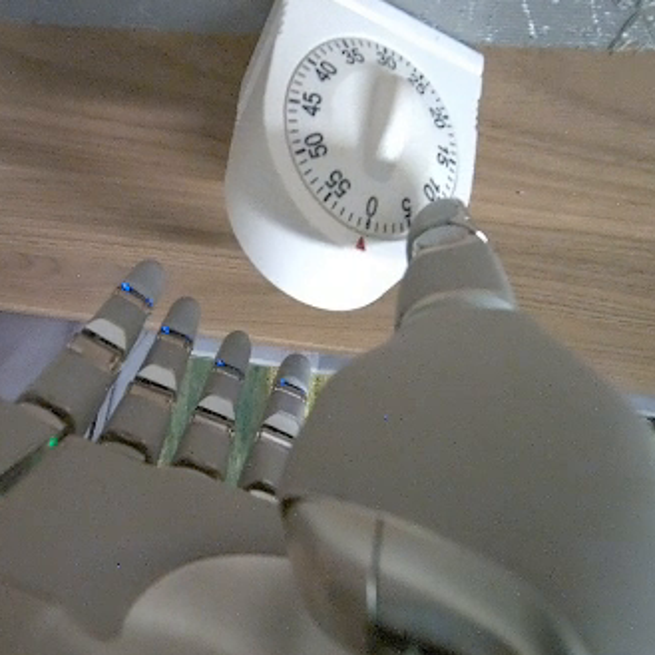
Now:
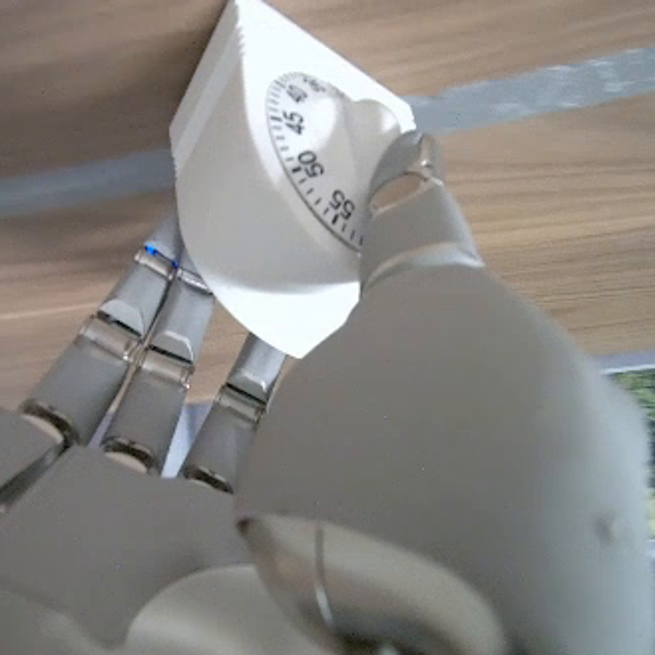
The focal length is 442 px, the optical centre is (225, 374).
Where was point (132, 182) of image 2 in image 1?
out of view
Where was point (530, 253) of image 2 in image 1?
hidden
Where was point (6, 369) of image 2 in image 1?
out of view
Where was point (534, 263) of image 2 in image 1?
hidden
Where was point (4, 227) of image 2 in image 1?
out of view
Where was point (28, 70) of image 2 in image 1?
out of view
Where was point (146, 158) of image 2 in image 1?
out of view
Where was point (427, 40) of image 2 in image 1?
out of view
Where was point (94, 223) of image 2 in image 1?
out of view
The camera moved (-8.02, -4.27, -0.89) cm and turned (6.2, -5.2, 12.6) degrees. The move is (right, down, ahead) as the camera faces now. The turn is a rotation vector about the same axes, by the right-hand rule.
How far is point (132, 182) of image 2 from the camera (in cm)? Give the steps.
In image 1: out of view, so can't triangulate
Depth by eye ≈ 17.0 cm
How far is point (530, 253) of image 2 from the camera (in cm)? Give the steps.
In image 1: hidden, so can't triangulate
Depth by eye ≈ 20.7 cm
